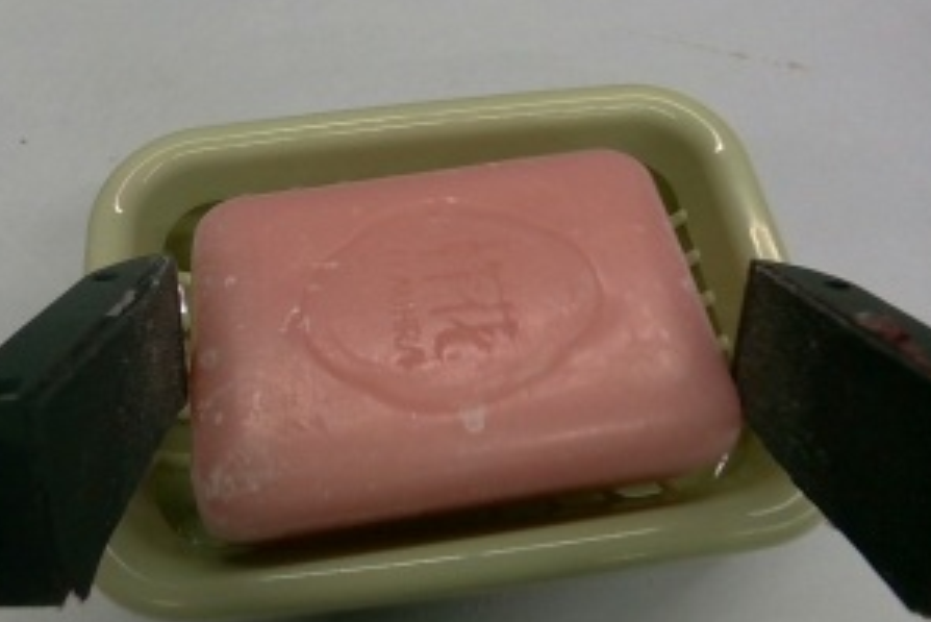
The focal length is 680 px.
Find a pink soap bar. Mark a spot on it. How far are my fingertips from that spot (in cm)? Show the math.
Where the fingertips would meet: at (448, 298), depth ~ 11.4 cm
Pink soap bar: at (457, 357), depth ~ 9.7 cm
Forward = object depth - fingertip depth = 9.7 - 11.4 = -1.7 cm
Right of the fingertips ~ 0.0 cm
Down from the fingertips ~ 0.7 cm
Distance = sqrt(forward**2 + right**2 + down**2) = sqrt((-1.7)**2 + 0.0**2 + 0.7**2) = 1.8 cm
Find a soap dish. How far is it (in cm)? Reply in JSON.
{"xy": [185, 576], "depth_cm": 9.6}
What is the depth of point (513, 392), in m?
0.095
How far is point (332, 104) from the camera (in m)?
0.171
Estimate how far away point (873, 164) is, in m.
0.162
